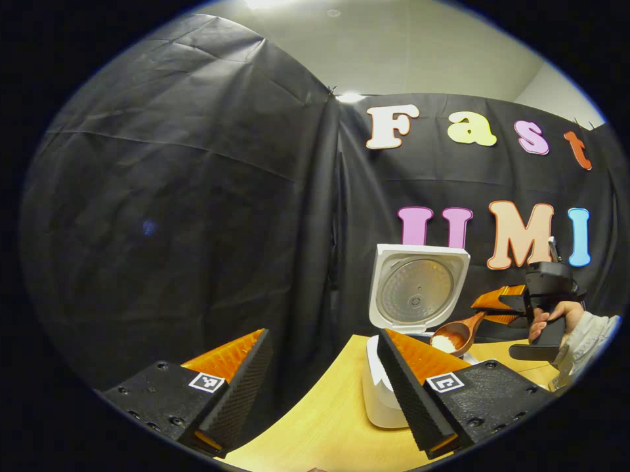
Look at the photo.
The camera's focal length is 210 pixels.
Work out whether the spot at pixel [197, 228] or the spot at pixel [402, 278] is the more distant one. spot at pixel [402, 278]
Work out how far the spot at pixel [336, 373] is from the spot at pixel [273, 211]. (Unit: cm) Number only. 55.1
I need to know which is nearer the camera, the spot at pixel [386, 181] or the spot at pixel [283, 389]. spot at pixel [283, 389]
